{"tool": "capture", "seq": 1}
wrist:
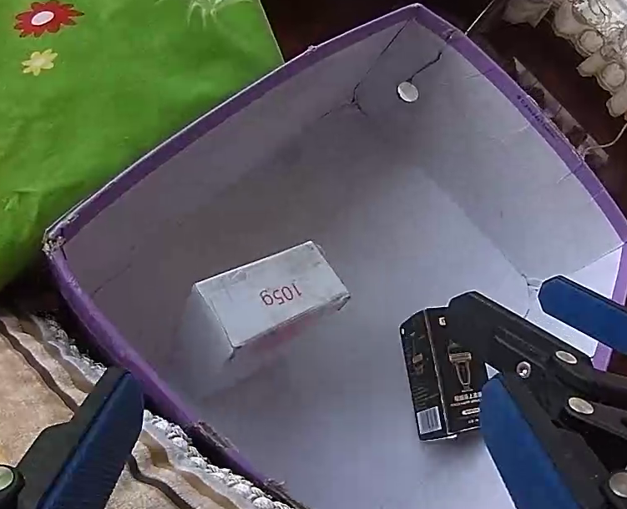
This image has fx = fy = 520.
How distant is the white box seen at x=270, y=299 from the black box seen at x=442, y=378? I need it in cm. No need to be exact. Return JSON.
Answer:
{"value_cm": 15}
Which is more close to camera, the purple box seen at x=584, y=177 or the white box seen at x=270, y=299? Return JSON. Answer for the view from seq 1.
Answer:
{"value": "white box"}
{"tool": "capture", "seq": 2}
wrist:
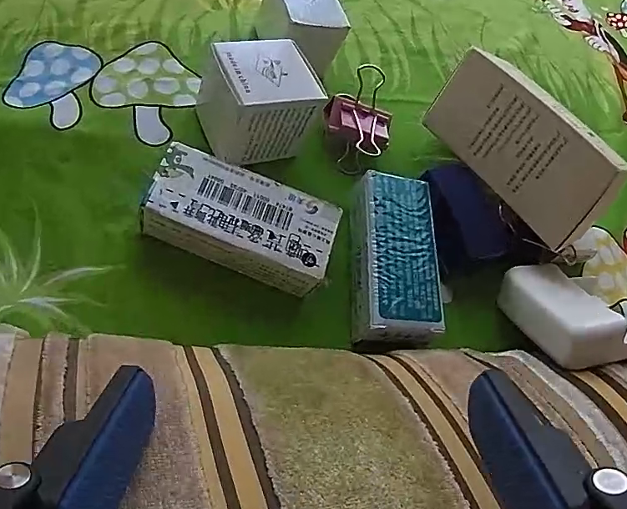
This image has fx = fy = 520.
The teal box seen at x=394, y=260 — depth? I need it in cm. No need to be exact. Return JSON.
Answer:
{"value_cm": 20}
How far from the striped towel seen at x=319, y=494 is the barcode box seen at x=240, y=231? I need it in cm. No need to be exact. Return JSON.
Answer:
{"value_cm": 10}
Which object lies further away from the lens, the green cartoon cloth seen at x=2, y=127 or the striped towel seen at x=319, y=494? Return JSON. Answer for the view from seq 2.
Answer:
{"value": "green cartoon cloth"}
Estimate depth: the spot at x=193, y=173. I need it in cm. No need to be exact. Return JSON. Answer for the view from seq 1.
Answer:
{"value_cm": 26}
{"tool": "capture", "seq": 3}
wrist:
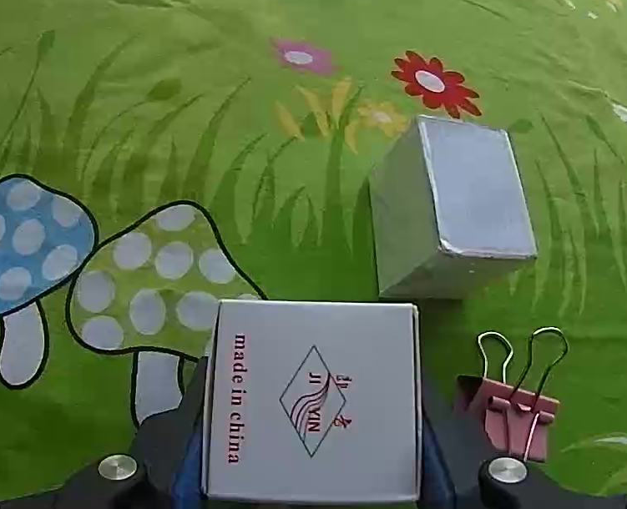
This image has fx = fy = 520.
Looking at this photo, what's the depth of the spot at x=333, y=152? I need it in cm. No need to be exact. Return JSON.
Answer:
{"value_cm": 18}
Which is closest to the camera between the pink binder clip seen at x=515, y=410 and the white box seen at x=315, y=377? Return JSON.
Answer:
{"value": "white box"}
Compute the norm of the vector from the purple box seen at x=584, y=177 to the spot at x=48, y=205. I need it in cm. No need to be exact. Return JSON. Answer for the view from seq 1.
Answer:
{"value_cm": 34}
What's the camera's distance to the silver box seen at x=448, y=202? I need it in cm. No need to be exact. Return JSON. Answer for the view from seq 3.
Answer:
{"value_cm": 13}
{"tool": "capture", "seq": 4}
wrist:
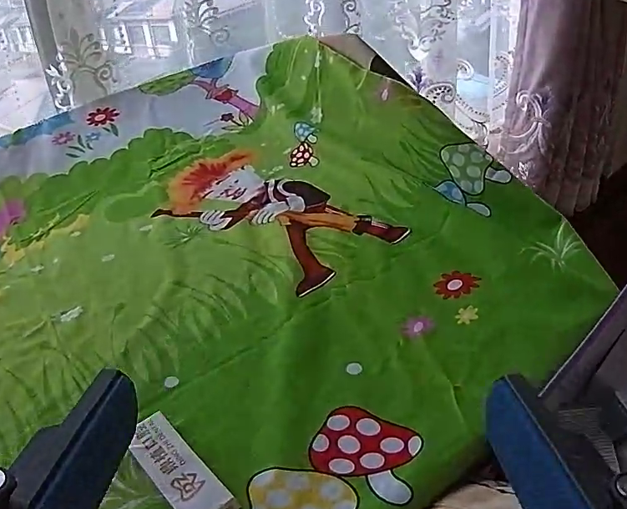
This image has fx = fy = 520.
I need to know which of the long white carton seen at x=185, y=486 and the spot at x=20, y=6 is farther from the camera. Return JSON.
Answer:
{"value": "spot at x=20, y=6"}
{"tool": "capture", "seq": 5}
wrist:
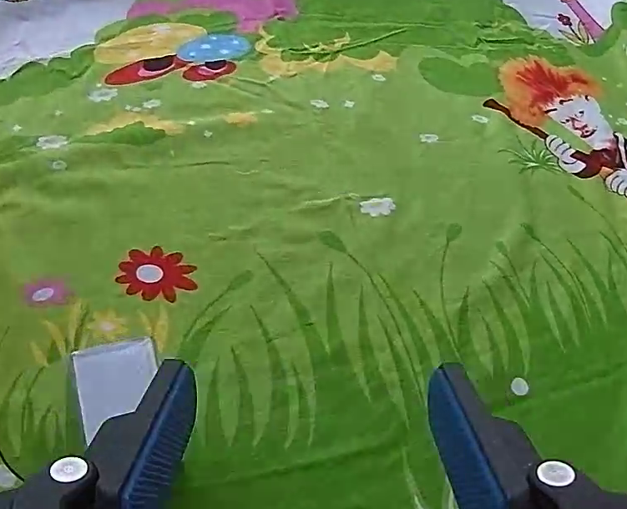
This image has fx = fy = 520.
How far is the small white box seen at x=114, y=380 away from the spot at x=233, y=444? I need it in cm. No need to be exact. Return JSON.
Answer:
{"value_cm": 6}
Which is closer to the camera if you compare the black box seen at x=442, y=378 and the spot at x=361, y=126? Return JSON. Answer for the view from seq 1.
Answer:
{"value": "black box seen at x=442, y=378"}
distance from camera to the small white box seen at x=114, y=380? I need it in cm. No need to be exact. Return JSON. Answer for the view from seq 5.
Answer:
{"value_cm": 18}
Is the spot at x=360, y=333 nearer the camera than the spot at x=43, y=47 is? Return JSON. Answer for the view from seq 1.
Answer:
{"value": false}
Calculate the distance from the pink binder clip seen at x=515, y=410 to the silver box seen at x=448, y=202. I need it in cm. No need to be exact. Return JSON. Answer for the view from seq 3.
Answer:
{"value_cm": 6}
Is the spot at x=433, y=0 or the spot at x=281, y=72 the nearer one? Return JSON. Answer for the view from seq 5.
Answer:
{"value": "spot at x=281, y=72"}
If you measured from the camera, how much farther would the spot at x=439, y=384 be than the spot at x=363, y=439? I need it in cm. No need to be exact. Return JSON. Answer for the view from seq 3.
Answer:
{"value_cm": 6}
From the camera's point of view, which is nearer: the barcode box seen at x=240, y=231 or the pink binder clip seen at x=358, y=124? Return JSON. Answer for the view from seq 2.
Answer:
{"value": "barcode box"}
